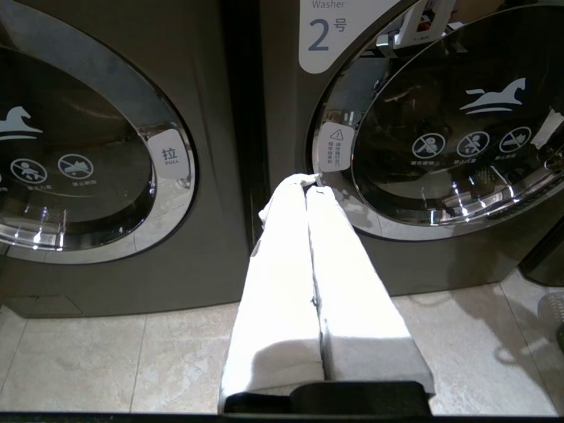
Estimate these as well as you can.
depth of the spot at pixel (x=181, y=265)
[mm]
879
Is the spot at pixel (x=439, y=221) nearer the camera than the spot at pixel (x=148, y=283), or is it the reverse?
spot at pixel (x=439, y=221)
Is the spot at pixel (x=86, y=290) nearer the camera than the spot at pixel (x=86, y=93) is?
No.
